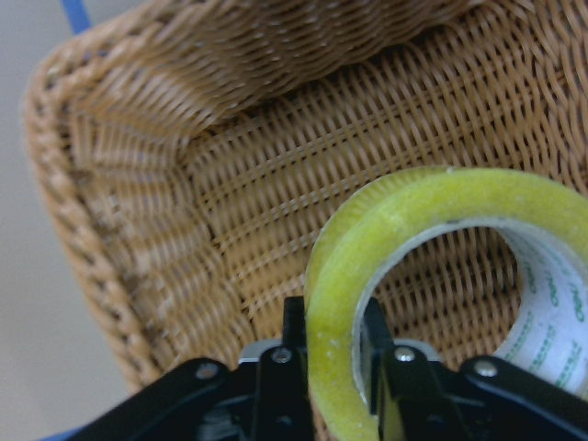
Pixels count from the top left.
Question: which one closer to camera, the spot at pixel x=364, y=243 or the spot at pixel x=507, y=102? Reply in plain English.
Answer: The spot at pixel x=364, y=243 is the nearer one.

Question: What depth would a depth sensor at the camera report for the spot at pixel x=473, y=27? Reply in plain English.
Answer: Its depth is about 20.3 cm.

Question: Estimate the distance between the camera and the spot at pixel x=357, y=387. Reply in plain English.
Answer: The spot at pixel x=357, y=387 sits about 13.5 cm away.

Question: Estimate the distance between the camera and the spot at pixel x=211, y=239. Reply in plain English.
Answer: Roughly 22.8 cm.

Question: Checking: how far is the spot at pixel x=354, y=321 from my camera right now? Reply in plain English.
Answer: Close to 13.1 cm.

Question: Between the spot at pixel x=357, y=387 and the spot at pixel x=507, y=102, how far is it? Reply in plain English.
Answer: They're about 15.4 cm apart.

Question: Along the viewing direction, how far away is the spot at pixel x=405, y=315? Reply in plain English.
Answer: Depth: 22.7 cm.

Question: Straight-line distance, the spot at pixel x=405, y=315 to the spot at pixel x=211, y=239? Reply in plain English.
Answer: ~11.0 cm

